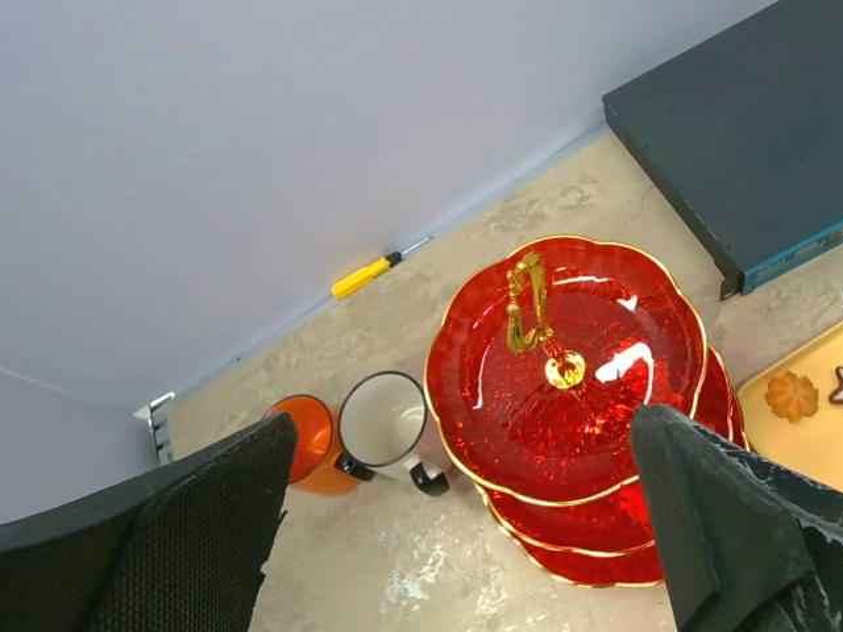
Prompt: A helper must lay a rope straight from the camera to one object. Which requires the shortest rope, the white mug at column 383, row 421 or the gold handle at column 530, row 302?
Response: The gold handle

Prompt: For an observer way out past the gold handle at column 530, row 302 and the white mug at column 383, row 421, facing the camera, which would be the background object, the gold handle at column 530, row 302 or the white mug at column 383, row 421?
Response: The gold handle

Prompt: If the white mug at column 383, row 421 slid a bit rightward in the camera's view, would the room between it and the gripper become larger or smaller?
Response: Smaller

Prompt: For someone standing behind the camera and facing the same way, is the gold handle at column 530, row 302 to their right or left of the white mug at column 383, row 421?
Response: Right

